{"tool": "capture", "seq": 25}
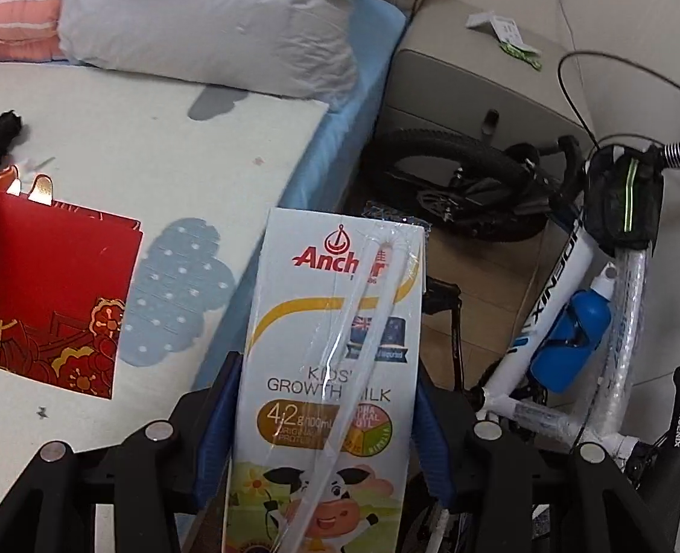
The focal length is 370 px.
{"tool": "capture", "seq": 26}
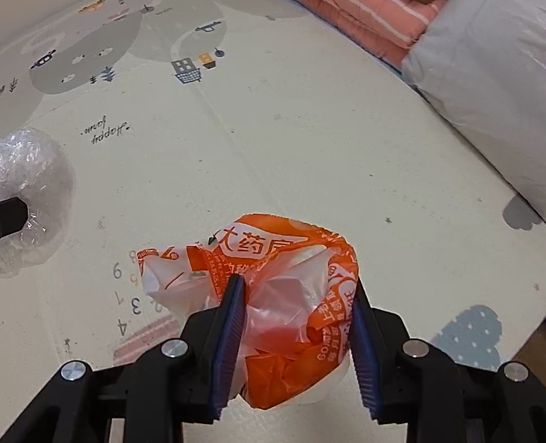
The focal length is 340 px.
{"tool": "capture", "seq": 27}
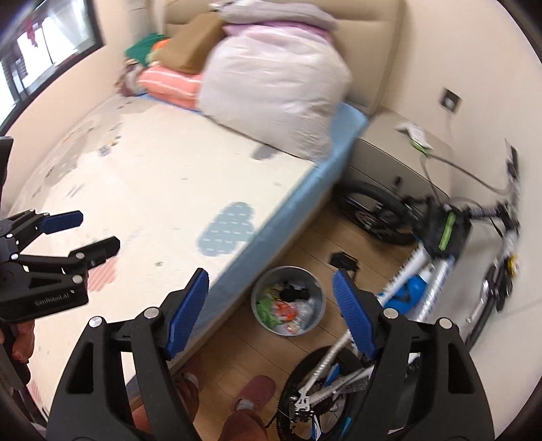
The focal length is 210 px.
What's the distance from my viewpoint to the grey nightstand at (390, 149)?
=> 66.1 cm
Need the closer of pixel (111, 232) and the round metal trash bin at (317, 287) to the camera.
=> Pixel (111, 232)
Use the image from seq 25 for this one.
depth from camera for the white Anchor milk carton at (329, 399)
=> 9.4 cm
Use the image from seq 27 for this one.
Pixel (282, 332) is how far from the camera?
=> 76.3 cm
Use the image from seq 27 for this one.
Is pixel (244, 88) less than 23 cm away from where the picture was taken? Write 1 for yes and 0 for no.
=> 0
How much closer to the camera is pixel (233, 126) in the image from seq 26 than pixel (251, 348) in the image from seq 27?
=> 14.7 cm
